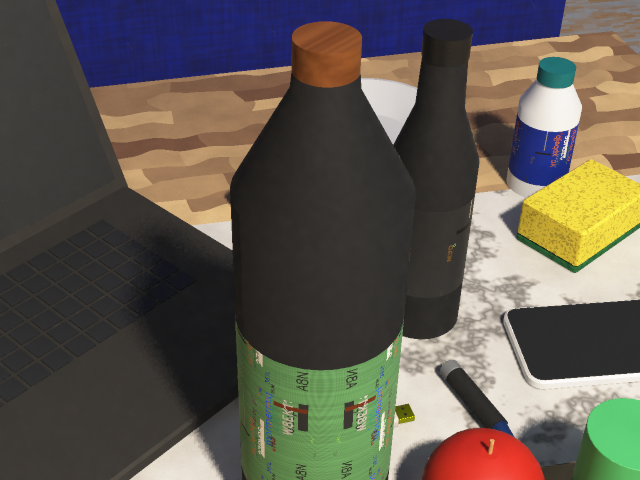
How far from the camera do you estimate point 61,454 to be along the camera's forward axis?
630 millimetres

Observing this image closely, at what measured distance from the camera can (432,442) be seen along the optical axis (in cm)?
65.9

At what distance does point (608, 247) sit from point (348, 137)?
441 millimetres

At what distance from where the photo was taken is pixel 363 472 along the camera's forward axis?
55.3 cm

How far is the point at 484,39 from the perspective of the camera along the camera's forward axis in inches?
49.66

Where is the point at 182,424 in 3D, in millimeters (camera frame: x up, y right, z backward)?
(-119, -88, -651)

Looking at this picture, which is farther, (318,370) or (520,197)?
(520,197)

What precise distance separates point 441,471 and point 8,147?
42.6cm

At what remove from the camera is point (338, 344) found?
0.483m

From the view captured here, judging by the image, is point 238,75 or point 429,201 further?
point 238,75

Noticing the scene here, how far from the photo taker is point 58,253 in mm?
784

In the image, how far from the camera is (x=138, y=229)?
0.812 meters

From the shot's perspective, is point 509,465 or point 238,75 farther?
point 238,75

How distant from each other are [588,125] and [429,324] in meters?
0.352

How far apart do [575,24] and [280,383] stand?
8.146 feet

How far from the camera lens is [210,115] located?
977 mm

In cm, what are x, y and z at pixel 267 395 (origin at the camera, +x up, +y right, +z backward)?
(-7.9, -2.7, -51.6)

